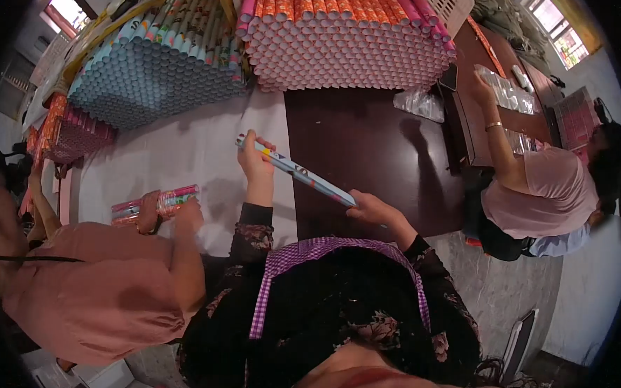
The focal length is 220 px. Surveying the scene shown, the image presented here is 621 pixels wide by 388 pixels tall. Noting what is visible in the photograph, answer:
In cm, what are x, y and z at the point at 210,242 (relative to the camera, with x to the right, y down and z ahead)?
(-30.7, 14.8, 60.1)

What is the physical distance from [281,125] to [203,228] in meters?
0.415

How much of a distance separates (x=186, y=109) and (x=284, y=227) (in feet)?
1.876

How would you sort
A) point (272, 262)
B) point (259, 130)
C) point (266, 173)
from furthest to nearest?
point (259, 130), point (266, 173), point (272, 262)

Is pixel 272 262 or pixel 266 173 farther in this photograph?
pixel 266 173

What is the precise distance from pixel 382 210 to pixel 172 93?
0.731 meters

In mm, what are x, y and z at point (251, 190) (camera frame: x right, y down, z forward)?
(-123, -8, 441)

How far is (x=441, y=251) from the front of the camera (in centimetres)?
136.0

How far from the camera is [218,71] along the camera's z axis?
519 mm

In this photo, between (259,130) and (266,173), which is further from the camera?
(259,130)

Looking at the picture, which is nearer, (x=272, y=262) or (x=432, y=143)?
(x=272, y=262)

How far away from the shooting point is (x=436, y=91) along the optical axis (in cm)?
69.9

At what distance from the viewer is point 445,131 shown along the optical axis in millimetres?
661

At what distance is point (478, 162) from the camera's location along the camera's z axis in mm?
584

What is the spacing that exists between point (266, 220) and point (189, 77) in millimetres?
494

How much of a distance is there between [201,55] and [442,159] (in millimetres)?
851

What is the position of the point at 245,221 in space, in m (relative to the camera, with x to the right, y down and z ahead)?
(-0.139, 0.058, 0.444)

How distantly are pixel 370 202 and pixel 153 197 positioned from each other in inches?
27.27

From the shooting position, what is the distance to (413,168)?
0.679 m

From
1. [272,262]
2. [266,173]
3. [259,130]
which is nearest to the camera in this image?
[272,262]

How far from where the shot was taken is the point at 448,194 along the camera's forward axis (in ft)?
2.132

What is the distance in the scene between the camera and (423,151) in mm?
684

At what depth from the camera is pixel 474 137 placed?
58.7 centimetres
